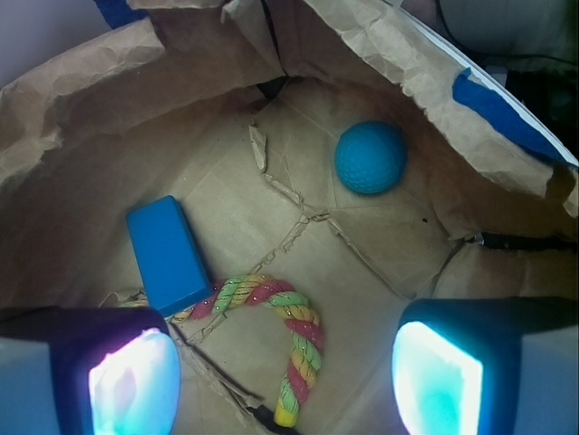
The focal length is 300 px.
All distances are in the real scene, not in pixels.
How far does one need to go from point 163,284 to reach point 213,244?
0.041 m

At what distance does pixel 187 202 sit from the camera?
7.16 inches

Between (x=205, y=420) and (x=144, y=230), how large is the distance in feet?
0.368

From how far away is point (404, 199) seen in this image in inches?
7.43

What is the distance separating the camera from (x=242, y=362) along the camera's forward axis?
17.0 centimetres

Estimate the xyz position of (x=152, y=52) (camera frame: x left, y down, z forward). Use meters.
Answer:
(0.038, -0.053, 0.090)

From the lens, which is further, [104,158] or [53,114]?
[104,158]

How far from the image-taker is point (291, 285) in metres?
0.170

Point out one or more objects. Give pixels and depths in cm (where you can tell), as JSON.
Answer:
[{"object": "flat blue block", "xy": [166, 255], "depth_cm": 15.4}, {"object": "red-yellow-green rope", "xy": [306, 337]}, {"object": "blue ball", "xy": [372, 159], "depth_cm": 15.7}, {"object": "brown paper bag", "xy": [82, 101]}]

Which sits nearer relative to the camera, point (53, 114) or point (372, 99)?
point (53, 114)

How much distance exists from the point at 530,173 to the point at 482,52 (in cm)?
46.5

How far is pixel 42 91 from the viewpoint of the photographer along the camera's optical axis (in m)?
0.089

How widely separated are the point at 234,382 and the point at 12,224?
0.137 metres

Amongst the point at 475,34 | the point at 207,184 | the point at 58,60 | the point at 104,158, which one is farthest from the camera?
the point at 475,34

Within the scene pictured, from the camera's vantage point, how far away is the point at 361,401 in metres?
0.170

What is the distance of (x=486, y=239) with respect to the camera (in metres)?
0.159

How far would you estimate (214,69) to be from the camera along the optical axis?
0.393ft

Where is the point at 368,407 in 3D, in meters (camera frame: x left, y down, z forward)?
(-0.055, 0.109, 0.170)
